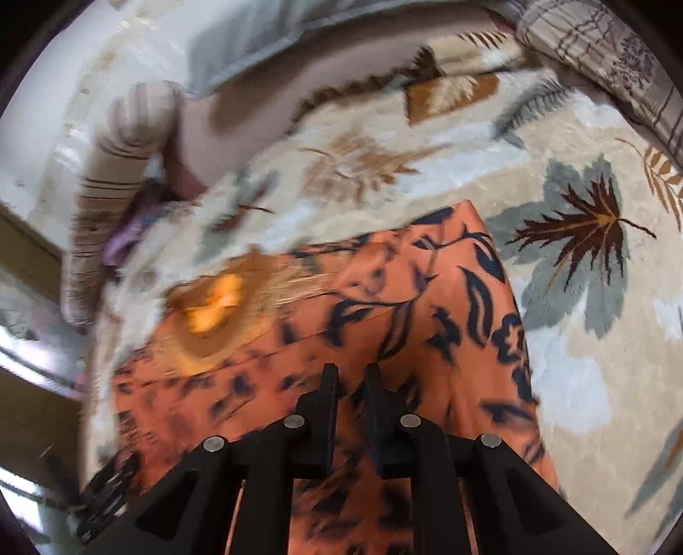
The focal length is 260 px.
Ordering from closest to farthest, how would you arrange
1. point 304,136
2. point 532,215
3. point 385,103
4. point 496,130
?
point 532,215 → point 496,130 → point 385,103 → point 304,136

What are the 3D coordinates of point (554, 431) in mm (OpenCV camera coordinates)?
(108, 68, 91)

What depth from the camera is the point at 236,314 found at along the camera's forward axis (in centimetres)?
21.8

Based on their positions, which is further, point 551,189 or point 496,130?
point 496,130

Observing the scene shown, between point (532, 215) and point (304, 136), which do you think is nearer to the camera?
point (532, 215)

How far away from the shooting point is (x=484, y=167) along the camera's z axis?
0.563ft

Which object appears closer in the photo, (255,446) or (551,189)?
(255,446)

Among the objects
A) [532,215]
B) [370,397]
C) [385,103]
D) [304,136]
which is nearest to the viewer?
[370,397]

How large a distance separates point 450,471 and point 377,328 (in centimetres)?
10.0

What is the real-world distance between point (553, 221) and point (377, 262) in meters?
0.131

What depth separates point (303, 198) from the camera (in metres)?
0.259

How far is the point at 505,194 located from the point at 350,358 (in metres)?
0.161

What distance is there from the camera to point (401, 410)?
8.6 cm

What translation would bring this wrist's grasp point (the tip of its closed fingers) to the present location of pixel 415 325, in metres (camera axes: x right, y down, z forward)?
(0.037, -0.023, 0.012)

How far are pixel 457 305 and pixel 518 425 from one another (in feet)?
0.237

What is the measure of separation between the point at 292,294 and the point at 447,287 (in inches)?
4.33

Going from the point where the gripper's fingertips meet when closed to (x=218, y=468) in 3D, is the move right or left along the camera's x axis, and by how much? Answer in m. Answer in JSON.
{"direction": "left", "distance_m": 0.037}

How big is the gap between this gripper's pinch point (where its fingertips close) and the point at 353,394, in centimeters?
1.5

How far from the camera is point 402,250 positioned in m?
0.166

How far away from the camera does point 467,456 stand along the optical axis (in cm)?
6.5

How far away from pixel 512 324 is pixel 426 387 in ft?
0.183

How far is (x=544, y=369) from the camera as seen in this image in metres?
0.108

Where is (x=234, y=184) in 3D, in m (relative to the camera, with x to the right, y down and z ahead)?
(-0.183, -0.191, 0.371)

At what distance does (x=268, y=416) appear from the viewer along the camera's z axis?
0.145 meters

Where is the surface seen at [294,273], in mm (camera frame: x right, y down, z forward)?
(-41, -22, 204)

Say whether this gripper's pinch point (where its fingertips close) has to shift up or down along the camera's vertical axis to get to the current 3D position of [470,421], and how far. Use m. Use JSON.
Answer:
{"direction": "down", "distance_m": 0.021}

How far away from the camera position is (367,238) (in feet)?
0.621
